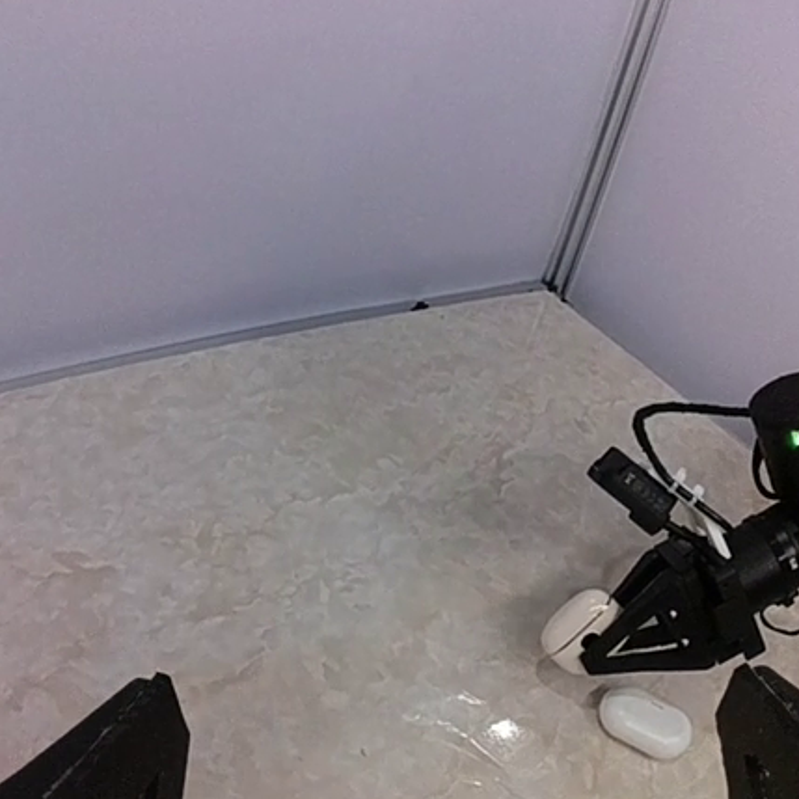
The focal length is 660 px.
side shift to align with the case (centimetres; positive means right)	+8
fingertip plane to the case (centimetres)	22
